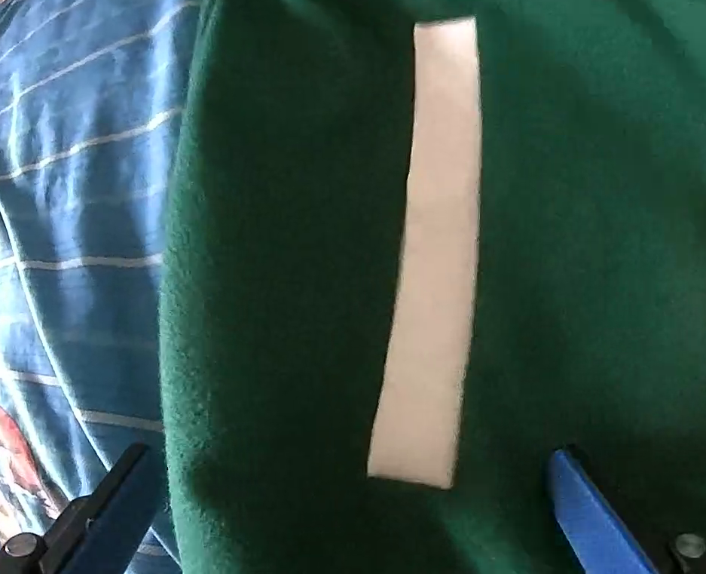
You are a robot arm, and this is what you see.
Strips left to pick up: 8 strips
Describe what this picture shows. A pale beige strip lies on a dark green fuzzy fabric, with blue striped fabric on the left and two blue-and-black gripper fingers at the bottom corners.
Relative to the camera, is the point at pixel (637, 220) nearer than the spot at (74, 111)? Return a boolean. true
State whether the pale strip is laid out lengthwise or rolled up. The pale strip is laid out lengthwise.
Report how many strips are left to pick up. There are 8 strips left to pick up.
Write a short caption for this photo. A robot gripper hovers near a light strip on green cloth.
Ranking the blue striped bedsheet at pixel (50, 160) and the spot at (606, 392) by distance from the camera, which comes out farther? the blue striped bedsheet at pixel (50, 160)
